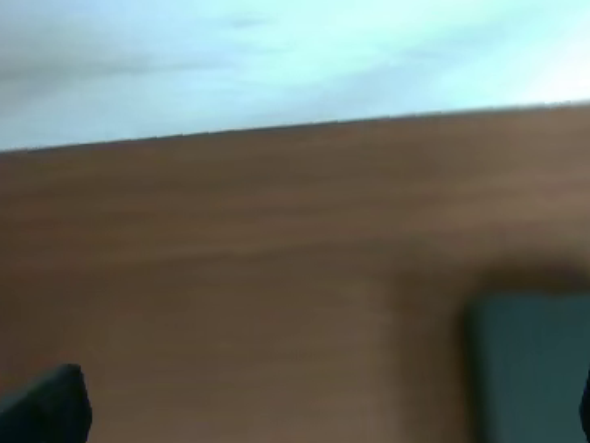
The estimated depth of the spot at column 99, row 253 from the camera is 57.2 cm.
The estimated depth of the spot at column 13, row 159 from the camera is 62.2 cm.
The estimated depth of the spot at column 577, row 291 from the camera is 52.9 cm.
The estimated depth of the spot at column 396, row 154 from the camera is 60.2 cm.
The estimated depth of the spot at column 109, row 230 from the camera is 58.2 cm.
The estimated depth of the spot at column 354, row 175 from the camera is 59.4 cm.
